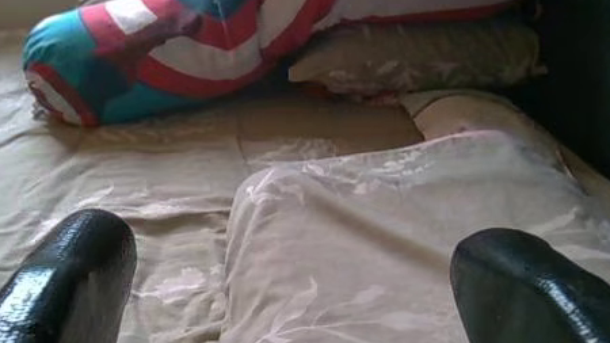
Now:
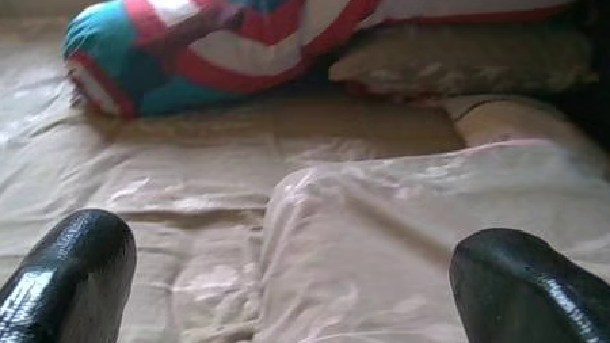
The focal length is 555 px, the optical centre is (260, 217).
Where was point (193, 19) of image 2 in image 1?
[151, 27]
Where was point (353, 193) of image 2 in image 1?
[312, 190]
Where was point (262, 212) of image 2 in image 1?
[226, 214]
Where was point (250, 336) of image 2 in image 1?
[217, 336]
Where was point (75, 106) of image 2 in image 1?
[36, 117]
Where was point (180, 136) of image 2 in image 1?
[144, 143]
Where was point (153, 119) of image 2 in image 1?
[116, 128]
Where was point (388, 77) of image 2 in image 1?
[346, 77]
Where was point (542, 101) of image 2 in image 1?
[496, 94]
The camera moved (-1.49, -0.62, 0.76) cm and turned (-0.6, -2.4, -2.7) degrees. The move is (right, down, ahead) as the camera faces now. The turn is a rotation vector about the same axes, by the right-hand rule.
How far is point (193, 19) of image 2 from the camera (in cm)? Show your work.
Match in image 1: (151, 27)
Lens distortion: small
With the camera's turn undone = (151, 27) rotated by (0.6, 2.4, 2.7) degrees = (184, 17)
Parallax in x = 184 - 193 = -9 px, too small to triangulate
Depth ≈ 86.8 cm
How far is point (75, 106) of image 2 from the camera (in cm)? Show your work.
Match in image 1: (36, 117)
Lens distortion: small
With the camera's turn undone = (36, 117) rotated by (0.6, 2.4, 2.7) degrees = (67, 103)
Parallax in x = 67 - 75 = -8 px, too small to triangulate
Depth ≈ 97.5 cm
